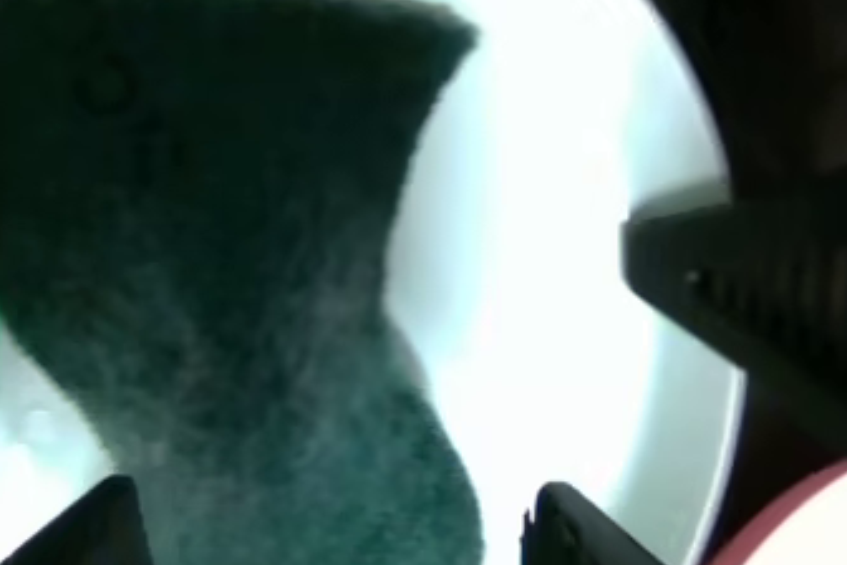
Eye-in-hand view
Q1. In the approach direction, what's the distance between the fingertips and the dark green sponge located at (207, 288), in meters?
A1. About 0.056 m.

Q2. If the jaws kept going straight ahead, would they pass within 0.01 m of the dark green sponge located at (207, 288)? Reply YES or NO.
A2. NO.

